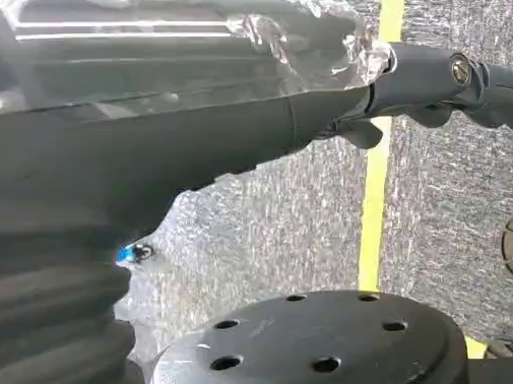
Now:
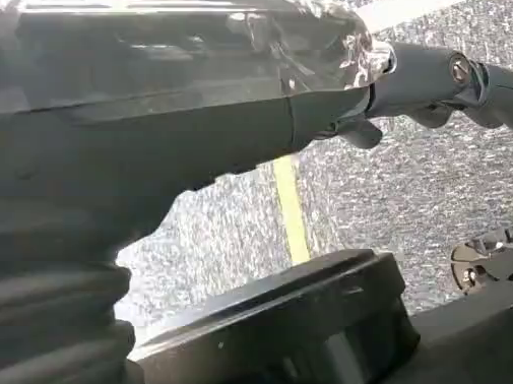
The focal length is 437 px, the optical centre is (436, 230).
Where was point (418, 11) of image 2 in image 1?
out of view
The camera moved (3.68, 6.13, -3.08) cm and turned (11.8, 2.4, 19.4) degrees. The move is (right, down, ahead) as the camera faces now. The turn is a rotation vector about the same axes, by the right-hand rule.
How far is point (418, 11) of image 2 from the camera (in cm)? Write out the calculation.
In image 1: out of view, so can't triangulate
Estimated depth ~ 64.2 cm
